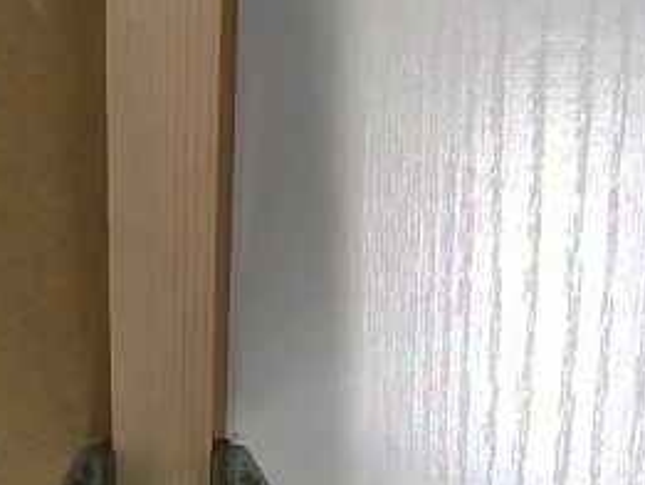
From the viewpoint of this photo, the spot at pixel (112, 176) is 0.139 m away.
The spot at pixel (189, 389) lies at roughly 0.142 m from the camera.
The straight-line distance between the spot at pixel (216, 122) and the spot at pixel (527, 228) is 0.050 m.
